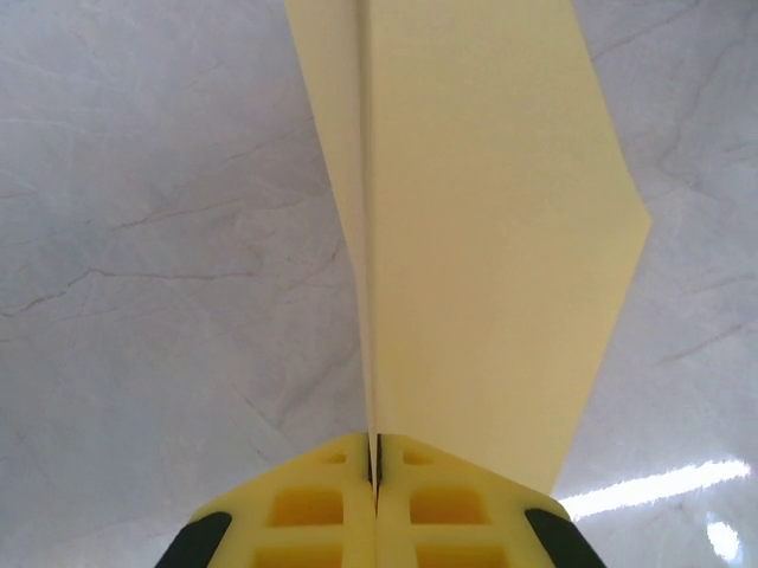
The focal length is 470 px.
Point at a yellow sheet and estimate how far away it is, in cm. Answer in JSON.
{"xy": [495, 221], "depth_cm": 15.5}
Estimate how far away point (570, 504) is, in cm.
14.5
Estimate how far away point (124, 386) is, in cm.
16.0
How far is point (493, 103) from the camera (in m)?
0.158
